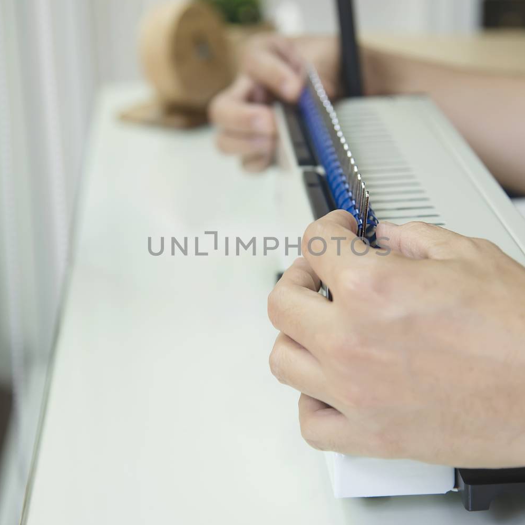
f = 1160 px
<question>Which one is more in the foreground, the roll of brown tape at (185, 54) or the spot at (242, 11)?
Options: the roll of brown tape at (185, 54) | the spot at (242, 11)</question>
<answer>the roll of brown tape at (185, 54)</answer>
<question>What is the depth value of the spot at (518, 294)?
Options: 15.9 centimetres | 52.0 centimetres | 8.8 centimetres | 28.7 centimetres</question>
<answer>52.0 centimetres</answer>
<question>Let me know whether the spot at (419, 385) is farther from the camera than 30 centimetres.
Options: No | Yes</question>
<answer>Yes</answer>
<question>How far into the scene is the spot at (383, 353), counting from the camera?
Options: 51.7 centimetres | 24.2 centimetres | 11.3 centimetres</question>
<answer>51.7 centimetres</answer>
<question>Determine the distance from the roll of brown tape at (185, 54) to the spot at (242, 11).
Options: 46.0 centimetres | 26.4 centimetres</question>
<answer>26.4 centimetres</answer>
